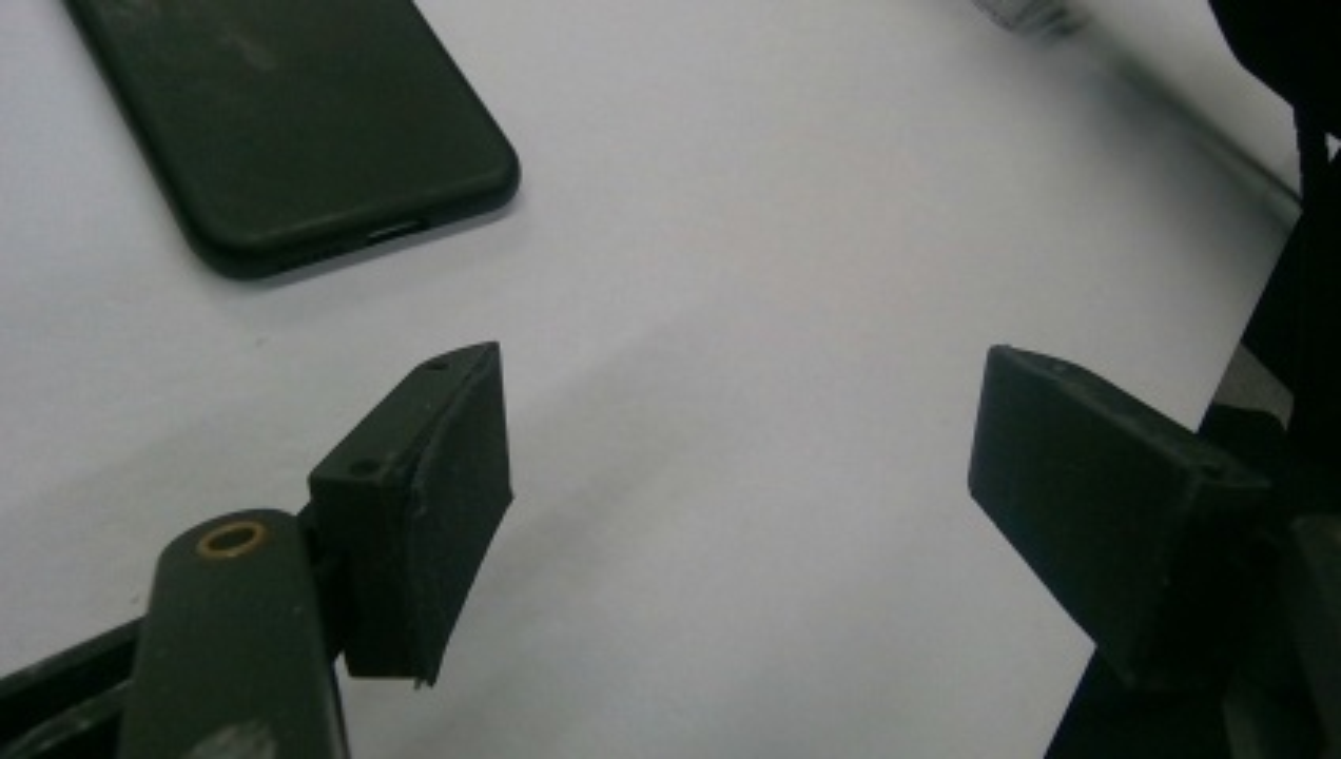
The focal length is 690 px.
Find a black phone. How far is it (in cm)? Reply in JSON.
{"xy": [324, 140], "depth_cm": 16.2}
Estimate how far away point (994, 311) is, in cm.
23.5
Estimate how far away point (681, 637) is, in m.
0.148
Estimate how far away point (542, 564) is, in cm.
14.5
